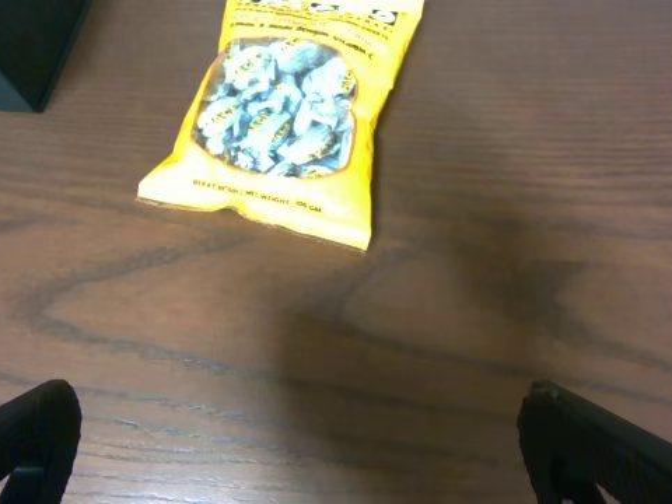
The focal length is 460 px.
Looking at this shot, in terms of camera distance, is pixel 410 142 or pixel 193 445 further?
pixel 410 142

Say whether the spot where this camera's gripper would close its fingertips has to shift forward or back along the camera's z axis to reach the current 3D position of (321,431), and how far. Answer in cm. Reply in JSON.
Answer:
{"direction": "forward", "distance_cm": 9.6}

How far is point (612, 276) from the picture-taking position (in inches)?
8.68

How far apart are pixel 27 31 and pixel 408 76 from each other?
209 mm

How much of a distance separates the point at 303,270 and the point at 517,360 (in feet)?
0.336

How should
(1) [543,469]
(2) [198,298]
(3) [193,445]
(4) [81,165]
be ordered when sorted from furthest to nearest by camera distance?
(4) [81,165], (2) [198,298], (3) [193,445], (1) [543,469]

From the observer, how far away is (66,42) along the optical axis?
260 millimetres

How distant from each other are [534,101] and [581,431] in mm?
220

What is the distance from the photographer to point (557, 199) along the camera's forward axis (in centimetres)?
23.5

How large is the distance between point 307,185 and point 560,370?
13.6 centimetres

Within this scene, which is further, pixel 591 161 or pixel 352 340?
pixel 591 161

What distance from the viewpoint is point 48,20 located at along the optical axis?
9.52 inches

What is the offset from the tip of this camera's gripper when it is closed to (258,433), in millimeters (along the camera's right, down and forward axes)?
(-24, 42, 94)

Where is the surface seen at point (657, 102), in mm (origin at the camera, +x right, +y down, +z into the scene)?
(173, -81, 259)

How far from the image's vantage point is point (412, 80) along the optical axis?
0.261 meters

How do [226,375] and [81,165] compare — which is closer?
[226,375]

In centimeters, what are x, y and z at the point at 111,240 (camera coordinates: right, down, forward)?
(-11.3, -0.6, 21.9)

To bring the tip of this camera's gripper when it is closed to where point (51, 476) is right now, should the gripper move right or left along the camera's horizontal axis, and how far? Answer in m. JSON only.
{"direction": "left", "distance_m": 0.045}

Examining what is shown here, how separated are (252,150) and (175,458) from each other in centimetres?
13.9

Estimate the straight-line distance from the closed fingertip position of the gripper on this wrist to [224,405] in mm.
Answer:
110

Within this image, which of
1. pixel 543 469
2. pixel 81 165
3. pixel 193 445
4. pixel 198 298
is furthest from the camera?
pixel 81 165

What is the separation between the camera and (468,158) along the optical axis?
0.242m

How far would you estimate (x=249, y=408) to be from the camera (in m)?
0.192

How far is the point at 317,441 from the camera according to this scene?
0.189m

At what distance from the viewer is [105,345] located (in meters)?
0.199

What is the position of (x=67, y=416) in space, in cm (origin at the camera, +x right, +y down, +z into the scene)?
(-5.4, 3.3, 8.7)

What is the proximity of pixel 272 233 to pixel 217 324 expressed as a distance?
0.168 ft
